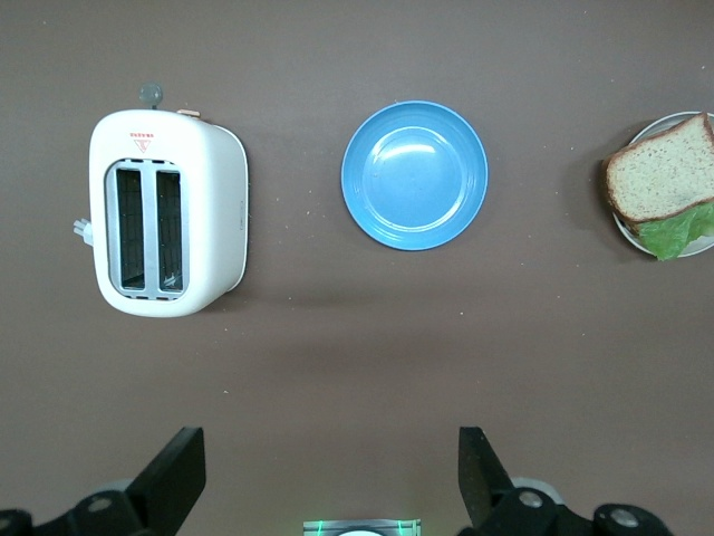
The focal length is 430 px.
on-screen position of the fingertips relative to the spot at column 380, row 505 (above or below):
above
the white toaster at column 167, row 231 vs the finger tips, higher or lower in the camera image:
higher
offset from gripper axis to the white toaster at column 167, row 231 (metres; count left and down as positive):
[0.206, -0.080]
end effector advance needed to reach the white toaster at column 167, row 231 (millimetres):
326
